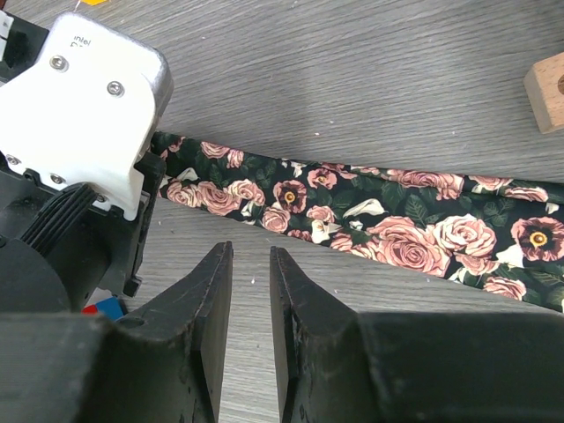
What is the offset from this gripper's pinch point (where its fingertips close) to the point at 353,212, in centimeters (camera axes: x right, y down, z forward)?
(5.6, -1.7, 8.1)

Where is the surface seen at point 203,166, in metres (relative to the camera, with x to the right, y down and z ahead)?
(-0.057, -0.033, 0.271)

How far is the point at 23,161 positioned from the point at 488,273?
0.749 feet

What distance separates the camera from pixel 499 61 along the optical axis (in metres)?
0.204

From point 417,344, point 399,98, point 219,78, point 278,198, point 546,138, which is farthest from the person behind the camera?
point 219,78

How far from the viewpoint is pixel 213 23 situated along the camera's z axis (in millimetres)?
273

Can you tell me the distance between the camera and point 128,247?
0.604 ft

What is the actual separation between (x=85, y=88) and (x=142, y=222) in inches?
3.00

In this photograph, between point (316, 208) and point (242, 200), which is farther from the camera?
point (242, 200)

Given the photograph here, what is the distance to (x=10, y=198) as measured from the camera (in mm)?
169

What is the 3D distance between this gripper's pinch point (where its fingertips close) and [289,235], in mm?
107

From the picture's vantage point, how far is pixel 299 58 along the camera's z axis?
24.9 cm

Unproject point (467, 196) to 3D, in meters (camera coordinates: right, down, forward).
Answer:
(0.097, -0.008, 0.206)

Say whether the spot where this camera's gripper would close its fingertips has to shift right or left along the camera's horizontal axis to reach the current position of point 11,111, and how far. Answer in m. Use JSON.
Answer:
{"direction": "left", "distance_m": 0.078}

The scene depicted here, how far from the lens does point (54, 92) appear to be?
0.121 metres

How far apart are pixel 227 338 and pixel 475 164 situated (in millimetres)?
205

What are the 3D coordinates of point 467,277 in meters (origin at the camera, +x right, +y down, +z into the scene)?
(0.100, 0.036, 0.212)

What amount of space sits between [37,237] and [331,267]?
17.0 cm

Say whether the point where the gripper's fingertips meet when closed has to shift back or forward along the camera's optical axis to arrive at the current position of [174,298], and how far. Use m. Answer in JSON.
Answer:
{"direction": "back", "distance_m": 0.058}

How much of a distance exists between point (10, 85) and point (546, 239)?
23.6cm

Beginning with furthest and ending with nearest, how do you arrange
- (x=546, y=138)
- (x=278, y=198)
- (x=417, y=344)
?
(x=278, y=198)
(x=546, y=138)
(x=417, y=344)

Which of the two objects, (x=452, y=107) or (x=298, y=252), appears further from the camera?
(x=298, y=252)

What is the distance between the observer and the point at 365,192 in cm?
22.6

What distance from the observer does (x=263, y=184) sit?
0.252 m

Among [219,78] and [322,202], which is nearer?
[322,202]

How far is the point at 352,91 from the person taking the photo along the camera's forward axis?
0.775 ft

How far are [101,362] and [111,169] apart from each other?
12.3 cm
